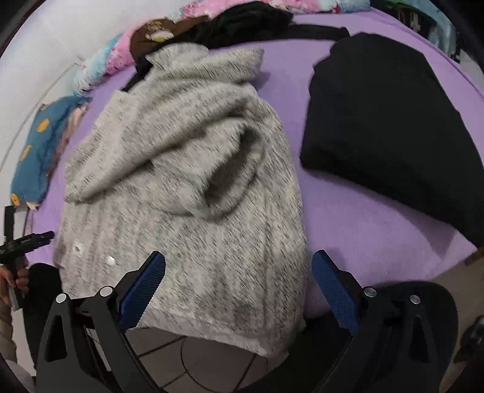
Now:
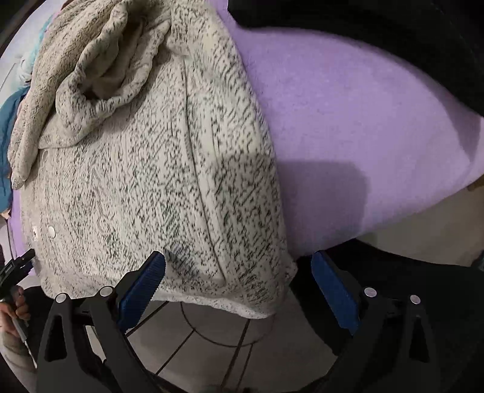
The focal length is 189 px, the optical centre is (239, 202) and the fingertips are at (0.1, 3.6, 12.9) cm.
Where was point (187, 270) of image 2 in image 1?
[243, 317]
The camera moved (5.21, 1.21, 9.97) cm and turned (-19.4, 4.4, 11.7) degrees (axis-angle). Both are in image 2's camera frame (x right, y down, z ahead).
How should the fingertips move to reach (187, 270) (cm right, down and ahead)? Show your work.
In image 1: (243, 317)
Lens distortion: too large to triangulate
Depth by eye ≈ 10.9 cm
Right of the camera ≈ -3.3 cm
Down from the camera ≈ 4.2 cm
From the fingertips = (right, down, depth) - fingertips = (-3.3, 4.2, 10.9) - (0.1, 3.6, 12.9) = (-3.4, 0.6, -2.0) cm
Is that point where the fingertips would close? maybe
